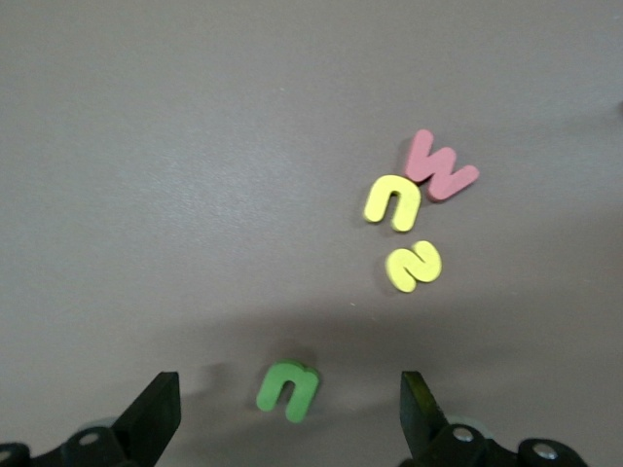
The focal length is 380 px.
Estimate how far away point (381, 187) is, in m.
0.177
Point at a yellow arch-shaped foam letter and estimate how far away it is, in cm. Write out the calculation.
Location: (387, 185)
Endpoints: (369, 193), (418, 210)
Apparent size = sqrt((418 - 369)^2 + (210 - 193)^2) = 52 px
Actual size ≈ 2.4 cm
Distance = focal length * actual size / apparent size = 380 * 2.4 / 52 = 17.5 cm
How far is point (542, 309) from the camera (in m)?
0.183
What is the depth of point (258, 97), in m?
0.185
